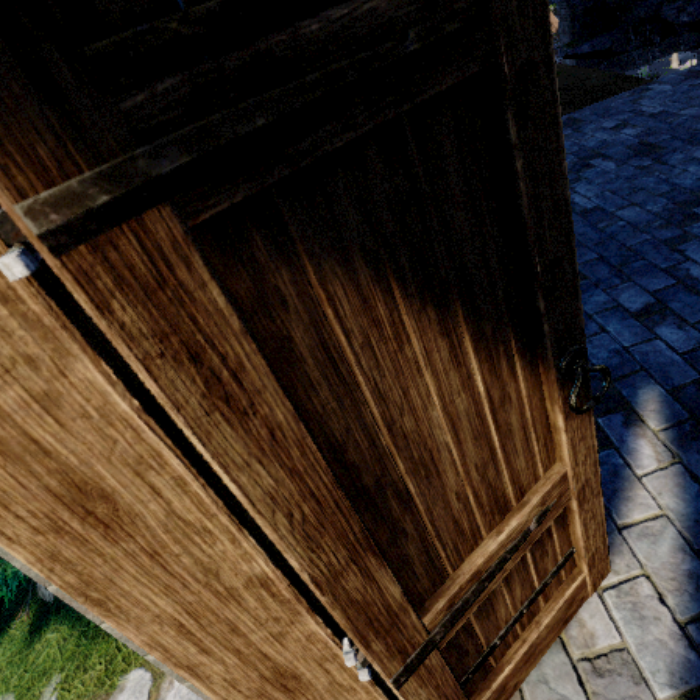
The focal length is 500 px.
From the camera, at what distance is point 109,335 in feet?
1.93

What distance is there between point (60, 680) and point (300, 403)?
8.21 ft

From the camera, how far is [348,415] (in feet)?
2.85

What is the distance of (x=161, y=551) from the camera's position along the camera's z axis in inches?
36.4

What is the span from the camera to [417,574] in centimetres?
112

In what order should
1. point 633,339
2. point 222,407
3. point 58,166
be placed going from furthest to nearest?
point 633,339 → point 222,407 → point 58,166

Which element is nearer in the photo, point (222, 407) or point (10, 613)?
point (222, 407)

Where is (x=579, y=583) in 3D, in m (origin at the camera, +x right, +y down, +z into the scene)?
(0.77, 0.79, 1.61)

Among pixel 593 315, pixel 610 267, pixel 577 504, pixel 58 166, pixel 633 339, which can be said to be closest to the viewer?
pixel 58 166

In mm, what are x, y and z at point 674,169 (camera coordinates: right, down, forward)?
(2679, -1486, 3923)

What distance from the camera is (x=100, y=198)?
0.53 metres

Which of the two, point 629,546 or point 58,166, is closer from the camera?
point 58,166

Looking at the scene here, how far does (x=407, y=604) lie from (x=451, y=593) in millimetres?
161

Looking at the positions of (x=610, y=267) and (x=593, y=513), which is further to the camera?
(x=610, y=267)

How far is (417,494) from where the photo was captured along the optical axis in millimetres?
1038

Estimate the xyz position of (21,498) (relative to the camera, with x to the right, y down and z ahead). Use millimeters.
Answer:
(-509, 233, 821)

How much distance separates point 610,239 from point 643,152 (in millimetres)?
1590

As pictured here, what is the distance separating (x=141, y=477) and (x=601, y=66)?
20299 millimetres

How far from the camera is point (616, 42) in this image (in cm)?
1430

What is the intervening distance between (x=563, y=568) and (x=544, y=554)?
0.18 meters

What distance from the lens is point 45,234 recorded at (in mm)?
519

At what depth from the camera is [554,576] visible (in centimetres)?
154

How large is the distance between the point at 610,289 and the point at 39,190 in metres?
3.18
